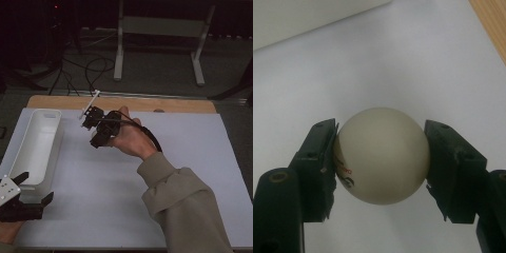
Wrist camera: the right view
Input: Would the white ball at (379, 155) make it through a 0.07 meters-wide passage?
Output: Yes
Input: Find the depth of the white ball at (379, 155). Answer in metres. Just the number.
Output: 0.084
